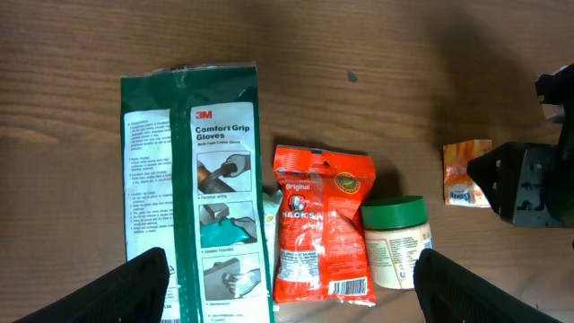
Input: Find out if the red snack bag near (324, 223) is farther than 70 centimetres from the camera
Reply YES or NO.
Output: NO
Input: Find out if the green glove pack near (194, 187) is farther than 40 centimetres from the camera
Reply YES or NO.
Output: NO
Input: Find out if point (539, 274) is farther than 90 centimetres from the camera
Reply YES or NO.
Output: NO
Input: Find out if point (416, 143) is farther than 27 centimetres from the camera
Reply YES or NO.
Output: YES
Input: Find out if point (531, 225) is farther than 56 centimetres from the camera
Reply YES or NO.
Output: NO
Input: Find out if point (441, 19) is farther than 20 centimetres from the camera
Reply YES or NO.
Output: YES
